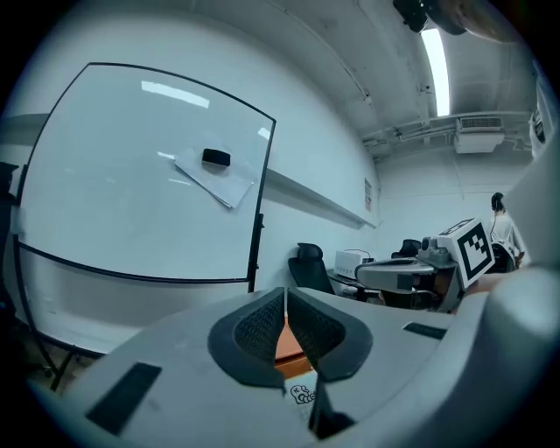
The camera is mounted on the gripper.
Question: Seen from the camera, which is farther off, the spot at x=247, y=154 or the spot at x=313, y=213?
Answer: the spot at x=313, y=213

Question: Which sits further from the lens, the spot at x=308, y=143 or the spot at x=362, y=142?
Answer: the spot at x=362, y=142

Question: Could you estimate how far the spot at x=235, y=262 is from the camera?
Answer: 0.54 m

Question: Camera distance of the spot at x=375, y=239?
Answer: 2.51 m

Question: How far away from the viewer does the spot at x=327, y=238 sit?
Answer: 1.47 m

